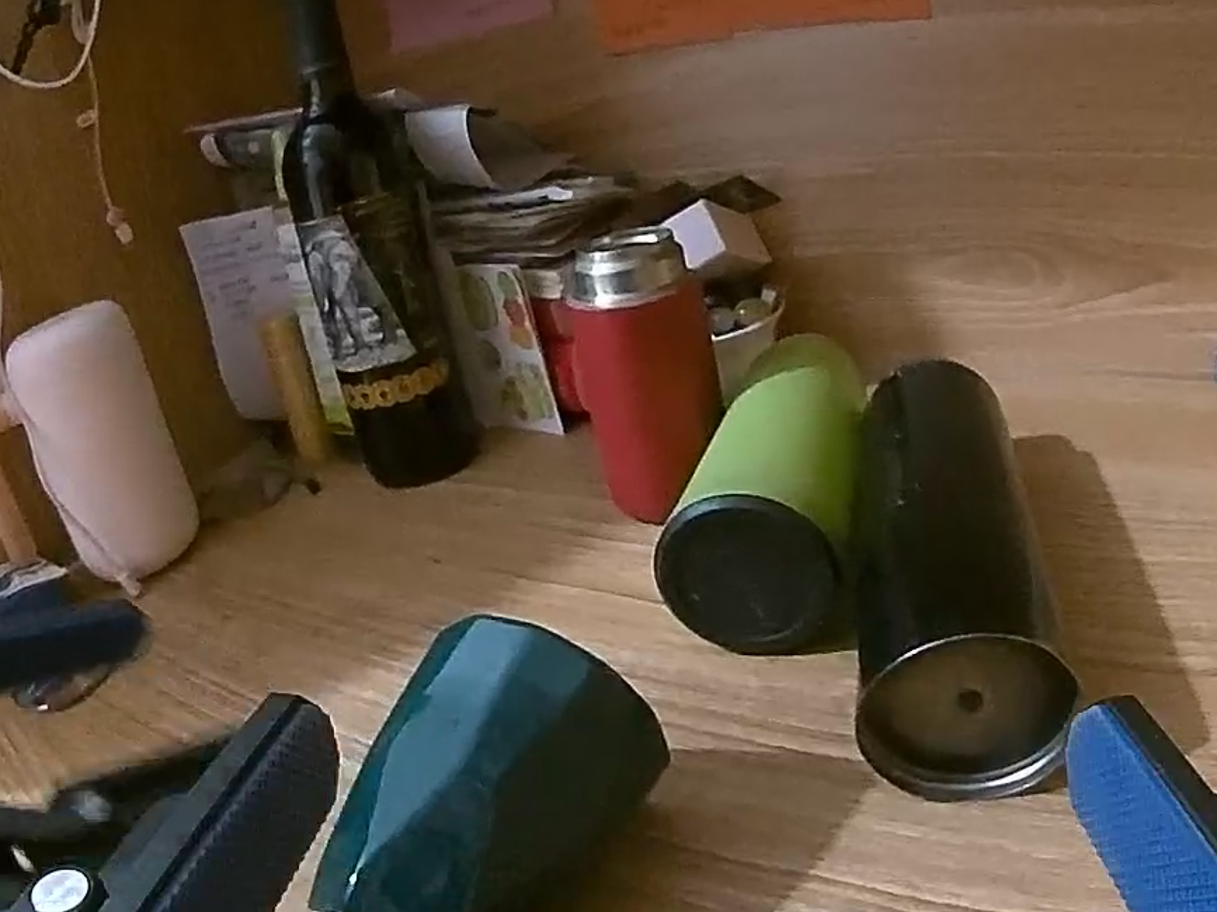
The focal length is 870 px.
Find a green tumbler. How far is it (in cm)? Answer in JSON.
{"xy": [751, 560], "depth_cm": 29.1}
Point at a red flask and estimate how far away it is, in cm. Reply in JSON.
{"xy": [633, 300], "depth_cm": 35.7}
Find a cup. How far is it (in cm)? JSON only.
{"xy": [517, 749], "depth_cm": 19.6}
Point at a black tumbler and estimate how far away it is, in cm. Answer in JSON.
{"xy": [969, 693], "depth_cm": 22.4}
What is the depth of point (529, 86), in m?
0.548
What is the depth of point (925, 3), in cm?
42.1
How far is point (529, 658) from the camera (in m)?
0.211
